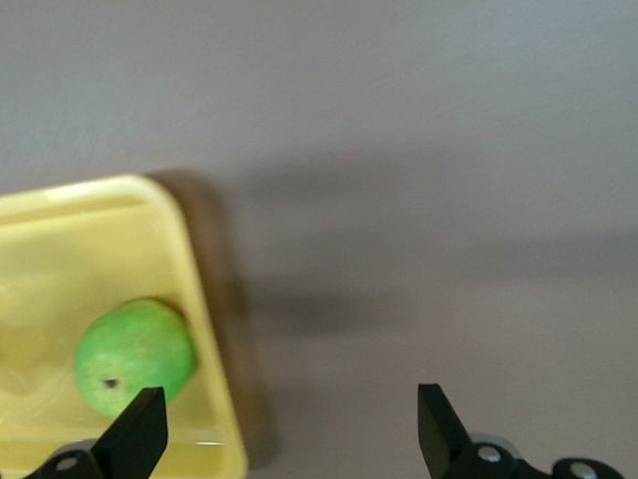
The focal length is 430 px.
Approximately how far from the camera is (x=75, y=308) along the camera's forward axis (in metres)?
0.36

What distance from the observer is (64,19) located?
0.953ft

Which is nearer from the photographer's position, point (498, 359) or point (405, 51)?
point (405, 51)

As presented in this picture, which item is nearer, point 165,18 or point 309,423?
point 165,18

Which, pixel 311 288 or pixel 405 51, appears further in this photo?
pixel 311 288

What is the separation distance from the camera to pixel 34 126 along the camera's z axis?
1.054 feet

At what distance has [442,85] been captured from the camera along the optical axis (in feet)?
0.82

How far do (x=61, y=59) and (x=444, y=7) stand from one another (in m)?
0.26

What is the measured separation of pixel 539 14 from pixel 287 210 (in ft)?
0.61

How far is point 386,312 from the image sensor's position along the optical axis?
301 mm

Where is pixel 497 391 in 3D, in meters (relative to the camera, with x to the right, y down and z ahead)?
(0.125, 0.107, 0.299)

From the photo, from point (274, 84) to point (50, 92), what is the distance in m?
0.17

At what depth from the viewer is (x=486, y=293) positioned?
11.02 inches

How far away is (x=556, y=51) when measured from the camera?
23.1 centimetres

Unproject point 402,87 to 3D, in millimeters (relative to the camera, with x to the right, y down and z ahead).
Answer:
(50, -91, 255)

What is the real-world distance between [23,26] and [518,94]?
0.33 metres

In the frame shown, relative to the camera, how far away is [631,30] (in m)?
0.22
